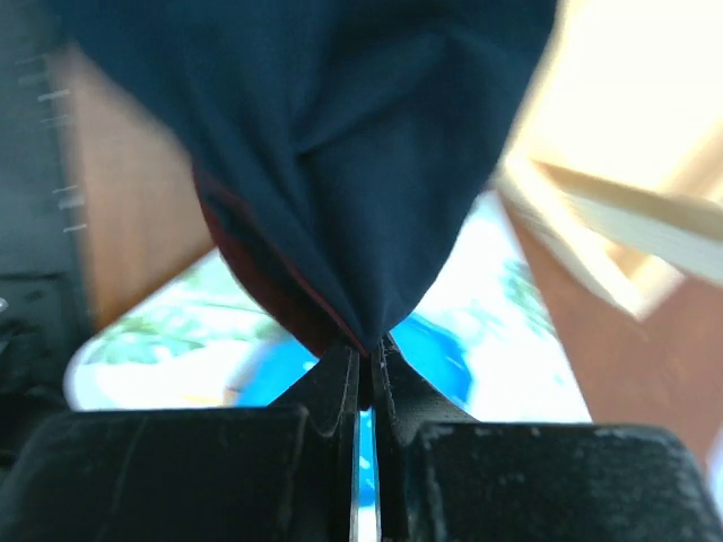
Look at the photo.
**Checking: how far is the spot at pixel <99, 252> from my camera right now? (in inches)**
I'd say 10.7 inches.

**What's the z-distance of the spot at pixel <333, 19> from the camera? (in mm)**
It's roughly 202 millimetres from the lens.

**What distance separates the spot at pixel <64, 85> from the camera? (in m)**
That's 0.232 metres.

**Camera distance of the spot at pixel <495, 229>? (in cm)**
33.7 centimetres from the camera.

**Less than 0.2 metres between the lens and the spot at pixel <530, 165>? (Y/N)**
N.

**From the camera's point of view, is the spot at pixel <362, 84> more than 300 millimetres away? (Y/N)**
N.

